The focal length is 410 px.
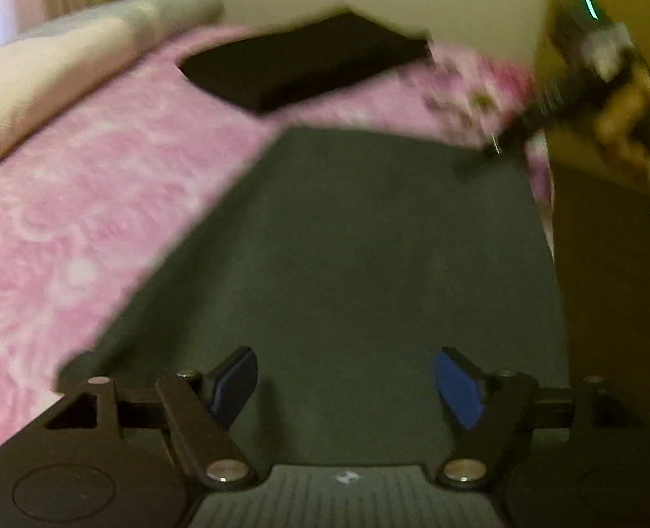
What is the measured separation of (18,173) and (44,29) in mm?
759

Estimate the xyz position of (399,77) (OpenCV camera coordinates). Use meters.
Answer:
(0.106, -0.272, 0.539)

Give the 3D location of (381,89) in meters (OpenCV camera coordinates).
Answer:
(0.074, -0.237, 0.510)

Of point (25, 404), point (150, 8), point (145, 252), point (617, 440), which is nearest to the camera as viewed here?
point (617, 440)

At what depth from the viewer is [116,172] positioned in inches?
16.14

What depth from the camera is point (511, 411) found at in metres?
0.079

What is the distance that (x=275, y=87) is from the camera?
1.503 feet

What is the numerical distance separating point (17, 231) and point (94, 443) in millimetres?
417

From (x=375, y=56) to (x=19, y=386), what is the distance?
0.572m

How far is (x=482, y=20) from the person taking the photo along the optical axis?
120.8 centimetres

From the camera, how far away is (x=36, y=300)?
280 mm

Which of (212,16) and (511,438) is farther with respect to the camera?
(212,16)

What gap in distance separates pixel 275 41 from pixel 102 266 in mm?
455

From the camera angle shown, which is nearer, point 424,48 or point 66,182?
point 66,182

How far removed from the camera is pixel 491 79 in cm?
54.9

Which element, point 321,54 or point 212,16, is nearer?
point 321,54

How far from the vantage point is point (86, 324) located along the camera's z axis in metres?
0.262

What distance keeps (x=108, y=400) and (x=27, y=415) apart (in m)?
0.213

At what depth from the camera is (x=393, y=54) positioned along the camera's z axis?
21.26 inches

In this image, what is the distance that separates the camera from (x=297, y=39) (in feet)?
1.862

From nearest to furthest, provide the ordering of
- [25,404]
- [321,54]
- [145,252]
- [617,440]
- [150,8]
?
[617,440], [25,404], [145,252], [321,54], [150,8]

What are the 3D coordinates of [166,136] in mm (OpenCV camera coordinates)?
(-199, -158, 459)

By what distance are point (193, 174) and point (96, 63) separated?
0.439m
